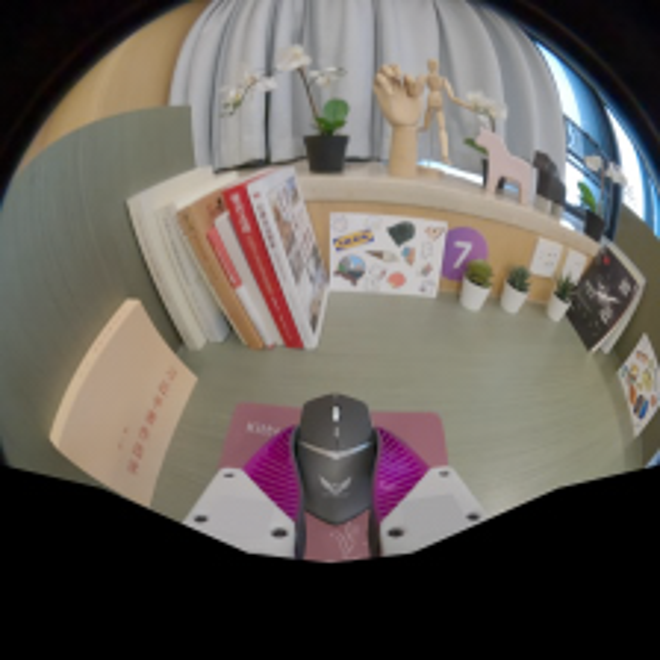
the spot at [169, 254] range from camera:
294 mm.
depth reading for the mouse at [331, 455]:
112 mm.
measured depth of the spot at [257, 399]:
323 mm.
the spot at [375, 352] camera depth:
381 mm.
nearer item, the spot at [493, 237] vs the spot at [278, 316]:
The spot at [278, 316].
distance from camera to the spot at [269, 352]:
385 mm.
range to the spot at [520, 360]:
352 mm.
